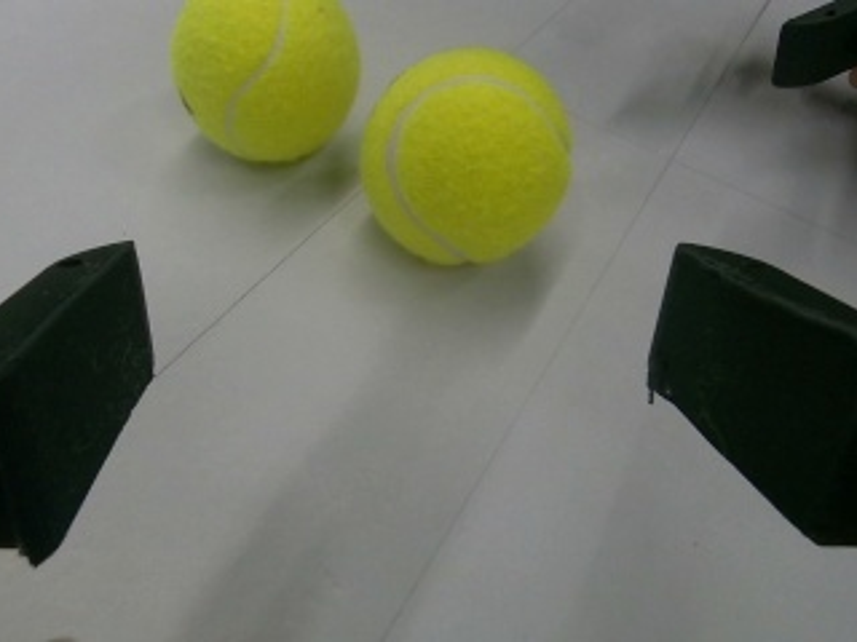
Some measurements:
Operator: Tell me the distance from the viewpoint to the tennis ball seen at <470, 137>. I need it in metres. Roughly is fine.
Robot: Its depth is about 0.16 metres.
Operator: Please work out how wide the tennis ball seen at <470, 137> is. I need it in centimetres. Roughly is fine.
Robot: I'd say 6 centimetres.
